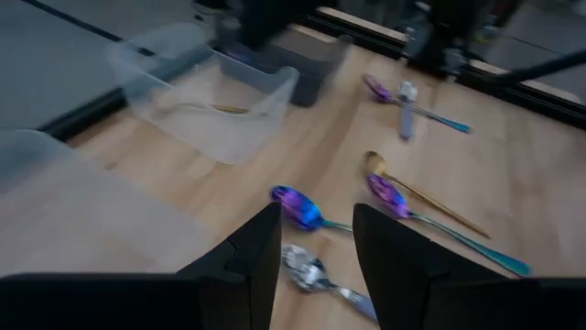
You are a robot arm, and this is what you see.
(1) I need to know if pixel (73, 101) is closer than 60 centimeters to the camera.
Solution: no
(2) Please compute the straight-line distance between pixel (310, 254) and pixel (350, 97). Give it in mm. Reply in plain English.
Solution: Going straight from pixel (310, 254) to pixel (350, 97) covers 320 millimeters.
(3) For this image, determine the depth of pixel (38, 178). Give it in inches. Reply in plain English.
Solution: The range from the camera to pixel (38, 178) is 11.6 inches.
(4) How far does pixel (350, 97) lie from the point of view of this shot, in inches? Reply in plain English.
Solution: The range from the camera to pixel (350, 97) is 20.3 inches.
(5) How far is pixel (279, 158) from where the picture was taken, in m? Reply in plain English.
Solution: In camera coordinates, pixel (279, 158) has a depth of 0.381 meters.
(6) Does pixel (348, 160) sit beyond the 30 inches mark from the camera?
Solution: no
